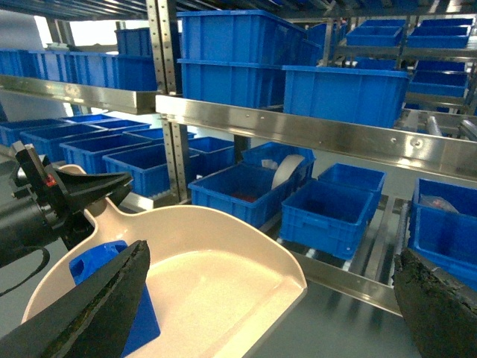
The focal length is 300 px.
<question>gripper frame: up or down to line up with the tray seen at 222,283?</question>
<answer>down</answer>
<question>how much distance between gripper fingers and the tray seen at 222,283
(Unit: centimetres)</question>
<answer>22.2</answer>
